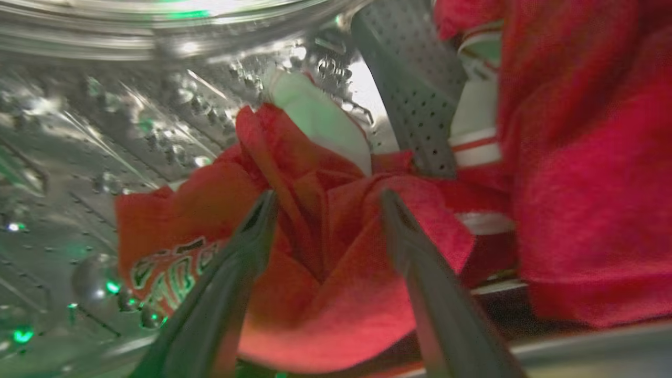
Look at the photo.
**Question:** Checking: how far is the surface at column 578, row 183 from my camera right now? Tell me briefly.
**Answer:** Close to 10.2 cm.

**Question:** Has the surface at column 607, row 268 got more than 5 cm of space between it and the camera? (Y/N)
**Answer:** Y

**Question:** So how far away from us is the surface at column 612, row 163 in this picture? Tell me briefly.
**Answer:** Roughly 9.6 cm.

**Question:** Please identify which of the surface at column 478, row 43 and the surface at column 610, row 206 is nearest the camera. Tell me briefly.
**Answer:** That would be the surface at column 610, row 206.

